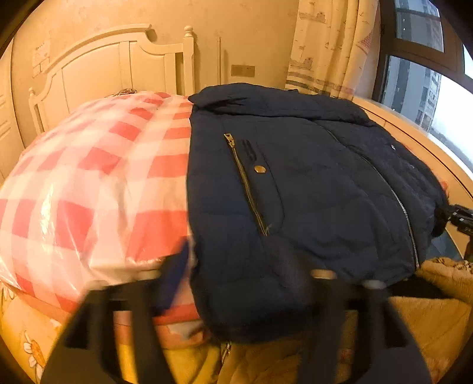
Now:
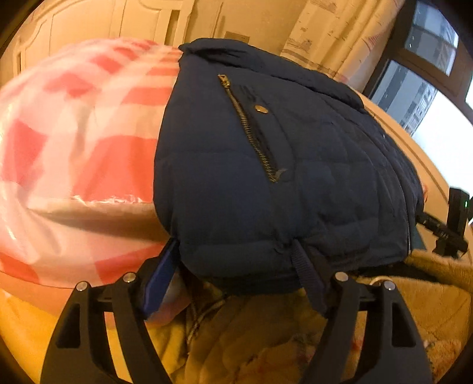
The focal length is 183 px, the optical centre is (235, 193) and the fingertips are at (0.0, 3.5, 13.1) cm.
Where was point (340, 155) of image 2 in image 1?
[328, 199]
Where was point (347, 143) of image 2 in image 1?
[338, 186]
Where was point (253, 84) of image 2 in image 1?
[256, 135]
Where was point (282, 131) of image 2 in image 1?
[276, 190]
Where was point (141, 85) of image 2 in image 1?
[161, 153]
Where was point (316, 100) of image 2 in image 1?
[317, 136]
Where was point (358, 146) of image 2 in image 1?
[352, 182]
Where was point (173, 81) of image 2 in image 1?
[188, 145]
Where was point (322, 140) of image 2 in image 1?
[311, 188]
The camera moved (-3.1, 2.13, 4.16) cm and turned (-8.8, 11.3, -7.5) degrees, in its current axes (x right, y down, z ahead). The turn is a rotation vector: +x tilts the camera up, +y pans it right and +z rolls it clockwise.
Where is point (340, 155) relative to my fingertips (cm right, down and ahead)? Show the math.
Match in image 1: (328, 199)
Lens distortion: too large to triangulate
Estimated depth ≈ 14.2 cm
Right of the camera ≈ 9.4 cm
Down from the camera ≈ -3.4 cm
From the fingertips = (right, down, depth) - fingertips = (9.4, -3.4, 14.2) - (0.0, 3.5, 13.1) = (9.4, -6.9, 1.1) cm
Between the fingers? no
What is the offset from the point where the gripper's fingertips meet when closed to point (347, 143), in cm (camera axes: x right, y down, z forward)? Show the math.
Match in image 1: (338, 186)
Lens distortion: too large to triangulate
Estimated depth ≈ 15.4 cm
Right of the camera ≈ 11.2 cm
Down from the camera ≈ -5.1 cm
From the fingertips = (right, down, depth) - fingertips = (11.2, -5.1, 15.4) - (0.0, 3.5, 13.1) = (11.2, -8.6, 2.3) cm
Between the fingers? no
